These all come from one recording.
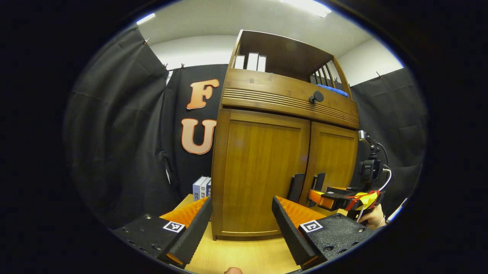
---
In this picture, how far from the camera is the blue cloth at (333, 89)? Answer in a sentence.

The camera is 353 mm from the blue cloth at (333, 89).

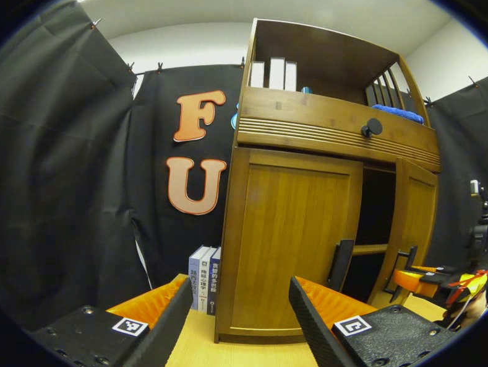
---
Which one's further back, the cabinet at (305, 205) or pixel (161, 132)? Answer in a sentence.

Pixel (161, 132) is farther.

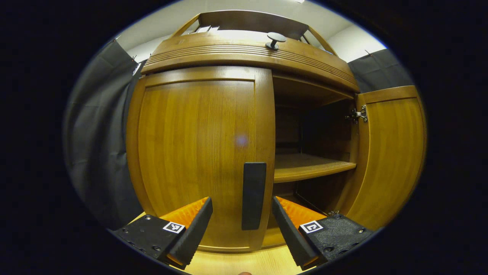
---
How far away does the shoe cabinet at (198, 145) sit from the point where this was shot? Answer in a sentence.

The shoe cabinet at (198, 145) sits about 167 mm away.

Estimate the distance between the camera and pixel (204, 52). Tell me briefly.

Roughly 157 mm from the viewpoint.

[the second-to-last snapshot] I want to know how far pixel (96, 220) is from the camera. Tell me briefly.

Around 677 mm.

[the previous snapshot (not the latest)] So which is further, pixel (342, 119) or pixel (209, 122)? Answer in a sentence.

The farther one is pixel (209, 122).

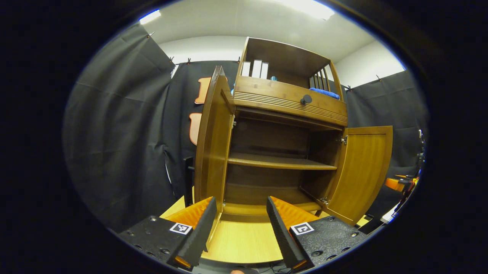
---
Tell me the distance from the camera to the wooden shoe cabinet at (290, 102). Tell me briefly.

Looks like 418 mm.

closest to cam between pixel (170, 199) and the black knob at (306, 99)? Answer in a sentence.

The black knob at (306, 99) is closer to the camera.

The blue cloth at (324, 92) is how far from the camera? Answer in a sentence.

It's roughly 457 mm from the lens.

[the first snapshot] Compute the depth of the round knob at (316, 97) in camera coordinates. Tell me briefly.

Roughly 263 mm.

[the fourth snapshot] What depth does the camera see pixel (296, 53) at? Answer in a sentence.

It's about 523 mm away.

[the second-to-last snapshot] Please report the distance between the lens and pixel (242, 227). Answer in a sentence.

I'd say 167 mm.

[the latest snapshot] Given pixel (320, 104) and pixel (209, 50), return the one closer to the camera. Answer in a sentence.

That's pixel (320, 104).

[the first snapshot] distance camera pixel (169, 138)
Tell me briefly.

About 820 mm from the camera.

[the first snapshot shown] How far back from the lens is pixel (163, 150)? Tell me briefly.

Around 792 mm.

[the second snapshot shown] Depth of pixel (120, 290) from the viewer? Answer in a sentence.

Its depth is about 698 mm.

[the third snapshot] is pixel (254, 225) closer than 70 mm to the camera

no

